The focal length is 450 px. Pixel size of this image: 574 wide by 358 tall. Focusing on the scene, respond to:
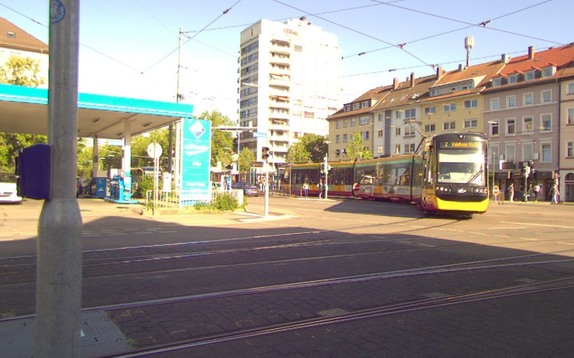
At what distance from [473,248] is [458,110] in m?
63.4

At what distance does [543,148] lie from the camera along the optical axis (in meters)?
58.9

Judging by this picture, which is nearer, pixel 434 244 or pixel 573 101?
pixel 434 244

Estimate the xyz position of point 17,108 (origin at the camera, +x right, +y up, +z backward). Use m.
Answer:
(-14.08, 3.55, -22.73)

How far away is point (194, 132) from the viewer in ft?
64.5

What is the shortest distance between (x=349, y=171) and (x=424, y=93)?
37.9 meters

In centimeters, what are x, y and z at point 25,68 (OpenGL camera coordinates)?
(-3312, 1344, -5511)

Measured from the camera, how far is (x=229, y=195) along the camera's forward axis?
1966cm

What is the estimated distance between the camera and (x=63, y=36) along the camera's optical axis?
1.66 m

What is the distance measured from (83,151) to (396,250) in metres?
45.6

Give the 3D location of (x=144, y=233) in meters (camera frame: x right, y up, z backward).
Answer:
(-3.72, -1.36, -11.58)

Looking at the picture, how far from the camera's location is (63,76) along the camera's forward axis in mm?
1644

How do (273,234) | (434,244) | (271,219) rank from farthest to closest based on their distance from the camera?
(271,219) > (273,234) > (434,244)

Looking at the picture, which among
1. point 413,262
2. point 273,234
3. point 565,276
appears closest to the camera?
point 565,276

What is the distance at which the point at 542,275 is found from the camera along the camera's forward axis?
23.3 ft

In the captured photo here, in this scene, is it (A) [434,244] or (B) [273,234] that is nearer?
(A) [434,244]

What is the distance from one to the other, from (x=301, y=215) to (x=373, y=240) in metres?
8.12

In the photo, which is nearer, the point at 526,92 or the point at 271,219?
the point at 271,219

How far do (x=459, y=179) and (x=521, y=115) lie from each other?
4912 centimetres

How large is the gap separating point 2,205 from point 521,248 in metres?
18.4

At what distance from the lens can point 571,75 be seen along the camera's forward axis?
55899 mm

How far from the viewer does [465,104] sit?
67357 mm

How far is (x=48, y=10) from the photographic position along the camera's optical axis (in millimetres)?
1534
